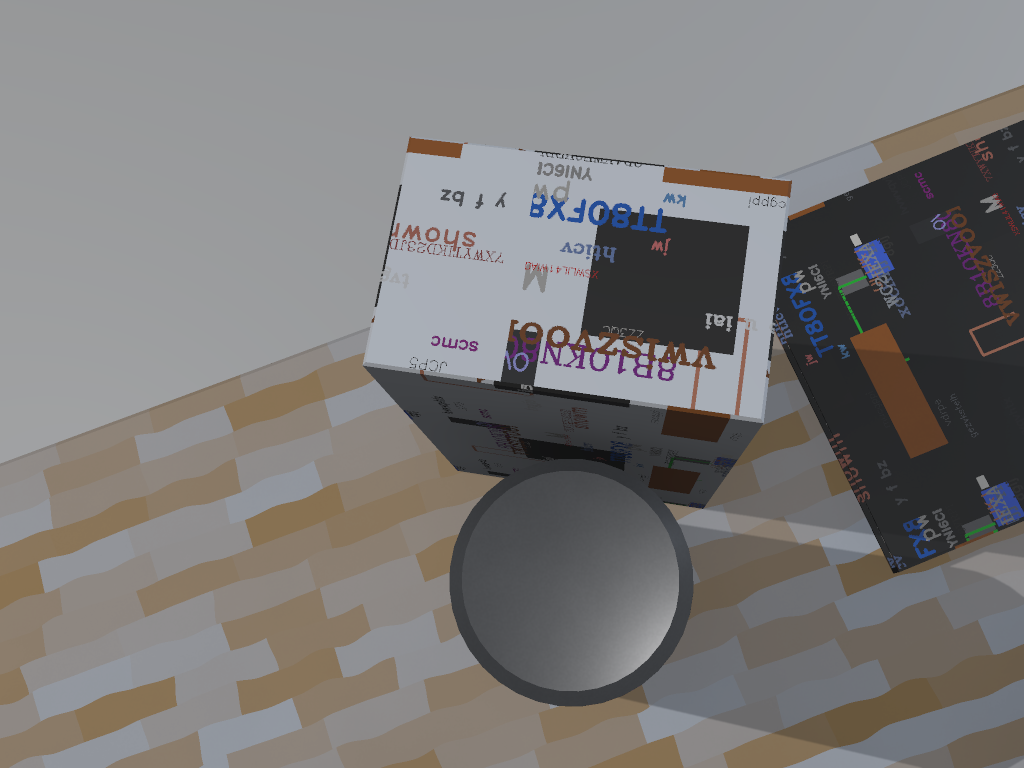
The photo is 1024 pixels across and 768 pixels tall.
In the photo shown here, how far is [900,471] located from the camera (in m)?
0.389

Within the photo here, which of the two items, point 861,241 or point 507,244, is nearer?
point 507,244

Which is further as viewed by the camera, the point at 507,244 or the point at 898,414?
the point at 898,414

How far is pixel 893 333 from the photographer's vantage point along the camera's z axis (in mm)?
402

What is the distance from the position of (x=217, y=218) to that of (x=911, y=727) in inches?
37.27

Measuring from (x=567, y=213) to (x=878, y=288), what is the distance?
0.641 ft

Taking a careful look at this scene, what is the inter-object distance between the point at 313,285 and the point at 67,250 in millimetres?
282

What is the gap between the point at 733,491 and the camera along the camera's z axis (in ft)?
1.321

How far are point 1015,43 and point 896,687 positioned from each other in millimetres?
950

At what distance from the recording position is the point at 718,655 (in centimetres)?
38.9

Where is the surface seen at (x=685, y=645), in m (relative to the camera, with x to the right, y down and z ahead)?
(0.064, 0.097, 0.391)

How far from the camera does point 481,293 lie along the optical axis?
256mm

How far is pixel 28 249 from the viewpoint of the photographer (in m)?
1.157

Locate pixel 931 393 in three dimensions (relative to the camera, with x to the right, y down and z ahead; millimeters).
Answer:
(157, 4, 395)

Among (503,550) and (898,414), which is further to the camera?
(898,414)

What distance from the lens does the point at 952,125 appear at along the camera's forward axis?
42.9 cm

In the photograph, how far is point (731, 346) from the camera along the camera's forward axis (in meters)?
0.247
